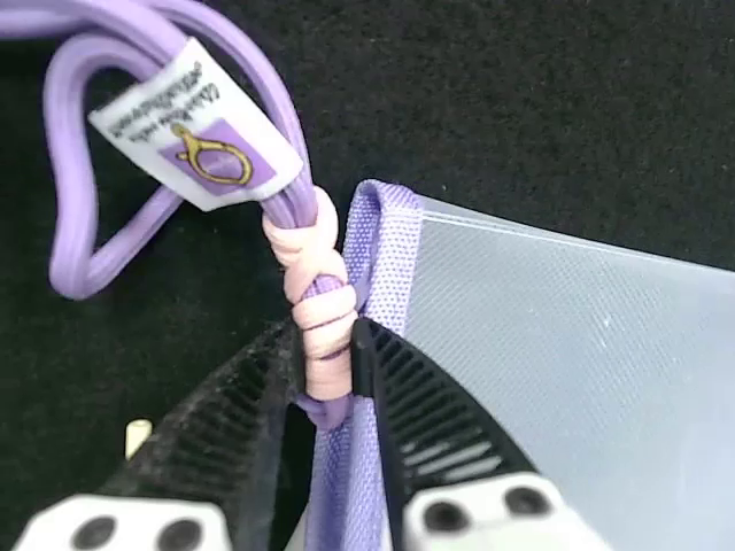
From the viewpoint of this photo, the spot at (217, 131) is 9.7 cm away.
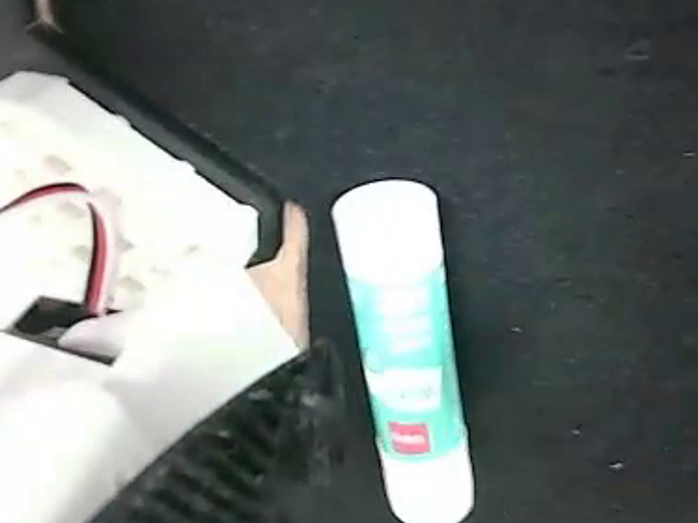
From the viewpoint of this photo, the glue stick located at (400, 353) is 17.6 cm away.
